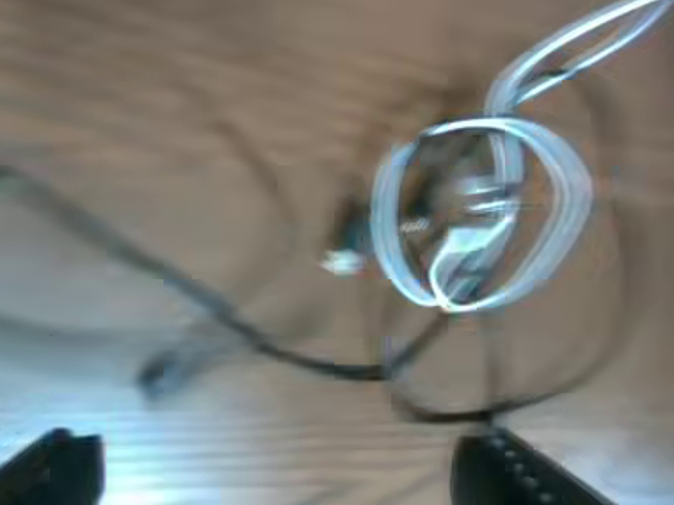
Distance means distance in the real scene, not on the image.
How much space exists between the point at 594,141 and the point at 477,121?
107 millimetres

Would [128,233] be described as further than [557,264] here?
No

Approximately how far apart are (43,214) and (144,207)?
0.153 ft

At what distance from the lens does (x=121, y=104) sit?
0.266m

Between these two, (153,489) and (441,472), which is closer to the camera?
(153,489)

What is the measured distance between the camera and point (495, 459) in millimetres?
90

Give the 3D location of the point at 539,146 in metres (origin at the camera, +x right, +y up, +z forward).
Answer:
(0.133, 0.070, 0.398)

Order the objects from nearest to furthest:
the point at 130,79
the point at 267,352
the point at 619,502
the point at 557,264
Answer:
the point at 130,79 → the point at 267,352 → the point at 557,264 → the point at 619,502

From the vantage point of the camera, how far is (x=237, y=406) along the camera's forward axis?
0.312 metres

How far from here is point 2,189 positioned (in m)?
0.244

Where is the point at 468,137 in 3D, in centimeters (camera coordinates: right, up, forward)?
(8.0, 7.1, 36.8)

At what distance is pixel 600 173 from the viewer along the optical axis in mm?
430

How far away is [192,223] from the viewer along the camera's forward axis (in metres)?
0.288

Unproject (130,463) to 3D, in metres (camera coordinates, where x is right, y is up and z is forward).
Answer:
(-0.106, -0.108, 0.286)

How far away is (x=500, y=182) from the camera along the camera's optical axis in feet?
1.265

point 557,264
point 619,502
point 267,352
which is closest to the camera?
point 267,352

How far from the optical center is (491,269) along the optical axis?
38.9 centimetres

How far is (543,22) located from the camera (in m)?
0.388

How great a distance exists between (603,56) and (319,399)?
30.6cm

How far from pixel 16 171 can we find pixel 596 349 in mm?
407

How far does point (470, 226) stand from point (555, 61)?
0.416 feet

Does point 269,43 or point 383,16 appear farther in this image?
point 383,16

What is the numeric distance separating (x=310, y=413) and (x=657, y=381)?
31.4 centimetres
